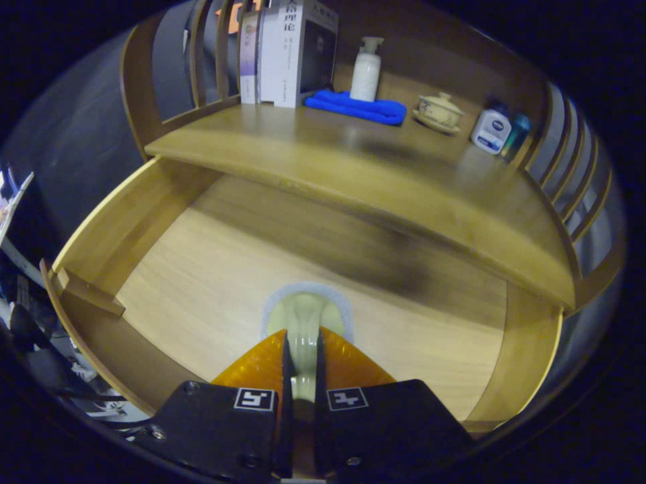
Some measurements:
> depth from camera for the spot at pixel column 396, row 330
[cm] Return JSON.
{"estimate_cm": 19.1}
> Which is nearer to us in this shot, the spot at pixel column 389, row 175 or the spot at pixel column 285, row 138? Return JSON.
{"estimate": "spot at pixel column 389, row 175"}
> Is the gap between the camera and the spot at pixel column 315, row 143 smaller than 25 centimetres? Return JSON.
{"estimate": true}
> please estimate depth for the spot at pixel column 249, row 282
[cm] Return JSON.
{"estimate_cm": 21.3}
